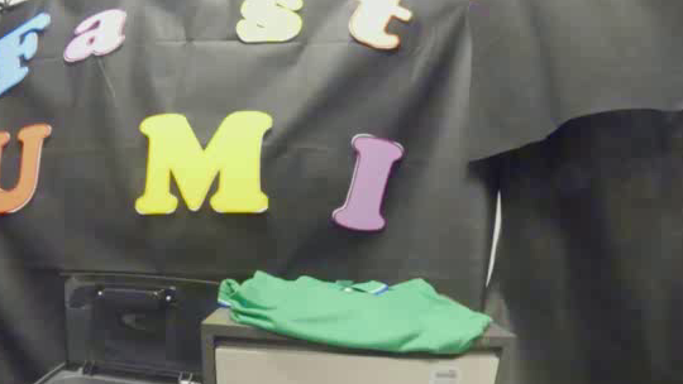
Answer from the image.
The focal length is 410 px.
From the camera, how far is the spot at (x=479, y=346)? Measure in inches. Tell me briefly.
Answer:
The estimated depth of the spot at (x=479, y=346) from the camera is 17 in.
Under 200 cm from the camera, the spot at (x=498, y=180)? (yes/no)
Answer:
Yes
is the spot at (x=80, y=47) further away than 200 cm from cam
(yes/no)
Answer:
No
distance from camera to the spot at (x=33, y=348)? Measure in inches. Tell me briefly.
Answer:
Measured from the camera, the spot at (x=33, y=348) is 38 in away.
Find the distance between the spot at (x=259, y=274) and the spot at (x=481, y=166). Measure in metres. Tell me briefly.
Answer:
The real-world distance between the spot at (x=259, y=274) and the spot at (x=481, y=166) is approximately 0.72 m.
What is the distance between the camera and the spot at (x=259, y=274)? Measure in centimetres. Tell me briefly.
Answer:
In camera coordinates, the spot at (x=259, y=274) has a depth of 68 cm.
